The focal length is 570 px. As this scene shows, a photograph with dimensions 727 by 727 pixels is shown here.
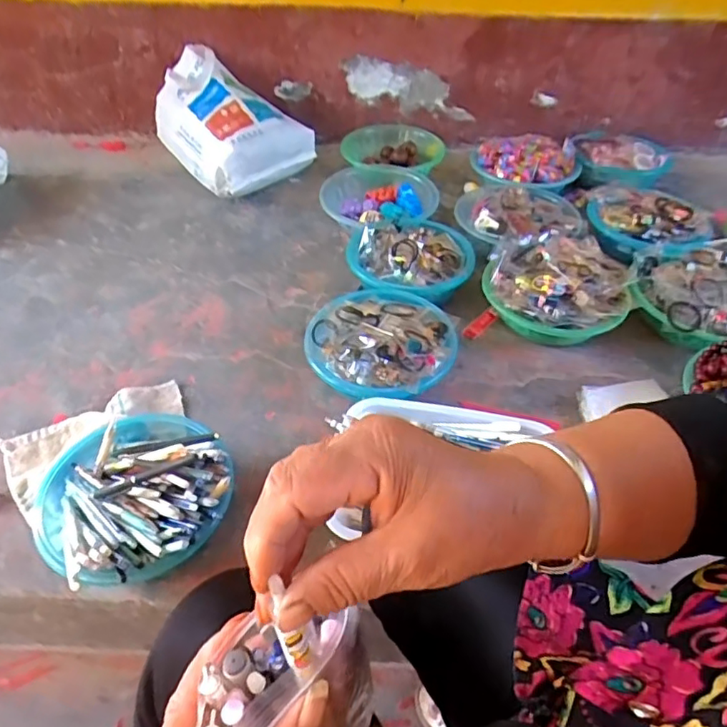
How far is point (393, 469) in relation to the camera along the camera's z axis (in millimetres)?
209

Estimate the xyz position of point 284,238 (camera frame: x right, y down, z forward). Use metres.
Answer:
(-0.171, -0.269, 1.220)

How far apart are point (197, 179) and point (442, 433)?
976 mm

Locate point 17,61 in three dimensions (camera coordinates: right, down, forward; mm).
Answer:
(-891, -777, 1457)

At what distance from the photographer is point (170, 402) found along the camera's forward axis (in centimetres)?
86.8

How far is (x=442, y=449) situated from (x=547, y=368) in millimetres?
750

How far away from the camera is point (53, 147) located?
59.23 inches

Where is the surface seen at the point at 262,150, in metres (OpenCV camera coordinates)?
(-0.231, -0.490, 1.302)

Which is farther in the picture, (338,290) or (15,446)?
(338,290)

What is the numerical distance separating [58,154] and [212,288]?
77.0 centimetres

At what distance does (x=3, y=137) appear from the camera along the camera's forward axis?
1546 mm

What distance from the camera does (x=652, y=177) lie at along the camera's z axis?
4.333 ft

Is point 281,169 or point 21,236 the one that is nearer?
point 21,236

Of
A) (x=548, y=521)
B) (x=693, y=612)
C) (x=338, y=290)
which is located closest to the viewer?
(x=548, y=521)

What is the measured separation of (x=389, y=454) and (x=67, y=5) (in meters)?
1.62

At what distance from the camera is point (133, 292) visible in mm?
1057

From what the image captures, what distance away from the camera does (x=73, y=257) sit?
1.14 meters

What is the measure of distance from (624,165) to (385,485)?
1341 mm

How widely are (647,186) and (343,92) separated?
0.78 meters

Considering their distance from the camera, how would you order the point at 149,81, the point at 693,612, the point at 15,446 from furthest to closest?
the point at 149,81 > the point at 15,446 > the point at 693,612

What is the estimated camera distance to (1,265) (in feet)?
3.66

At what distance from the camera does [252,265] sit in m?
1.16

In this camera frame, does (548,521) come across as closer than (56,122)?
Yes
